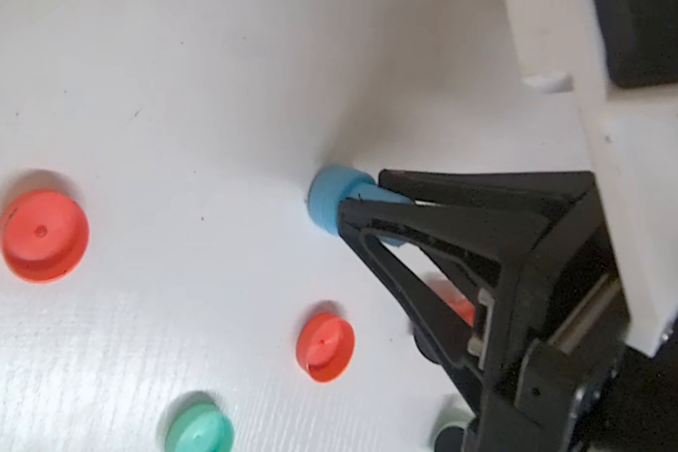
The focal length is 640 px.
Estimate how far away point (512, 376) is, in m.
0.188
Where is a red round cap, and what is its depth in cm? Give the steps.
Position in the image: (47, 224)
Edges: (44, 190), (44, 282)
Apparent size = 282 - 190 = 92 px
Real size ~ 2.7 cm
Depth = focal length * real size / apparent size = 640 * 2.7 / 92 = 18.8 cm
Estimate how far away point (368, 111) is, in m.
0.266
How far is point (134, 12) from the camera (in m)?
0.204
